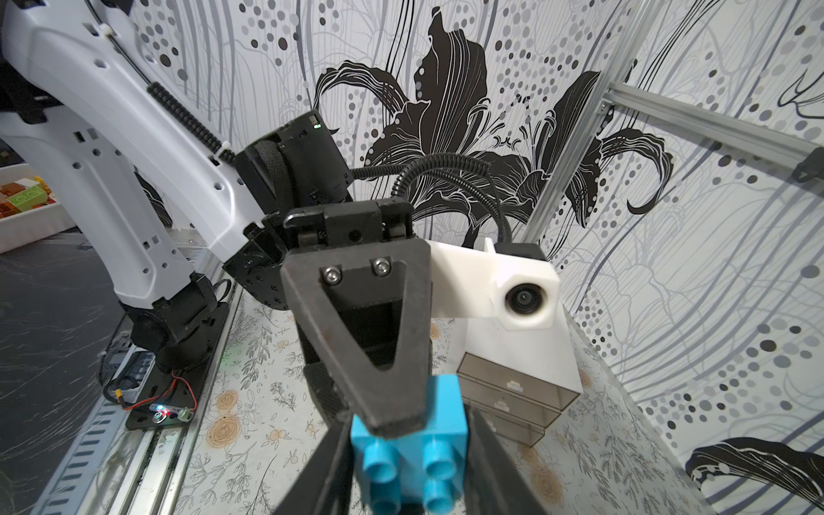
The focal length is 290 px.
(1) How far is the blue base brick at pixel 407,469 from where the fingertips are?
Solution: 1.7 cm
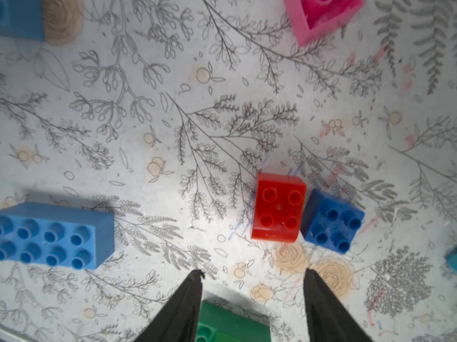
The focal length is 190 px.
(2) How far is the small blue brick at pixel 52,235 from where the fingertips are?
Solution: 13.5 cm
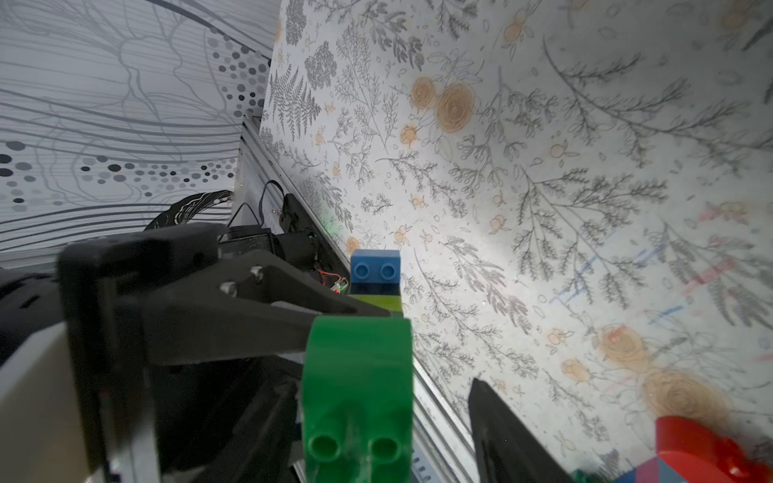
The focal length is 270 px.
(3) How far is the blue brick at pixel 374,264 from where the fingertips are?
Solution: 7.0 cm
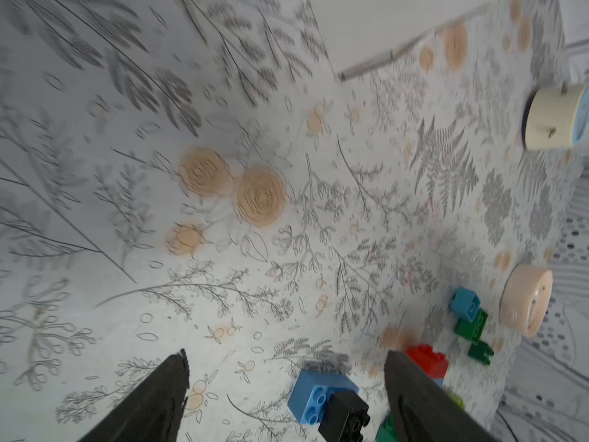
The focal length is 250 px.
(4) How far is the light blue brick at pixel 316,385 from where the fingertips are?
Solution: 13.4 cm
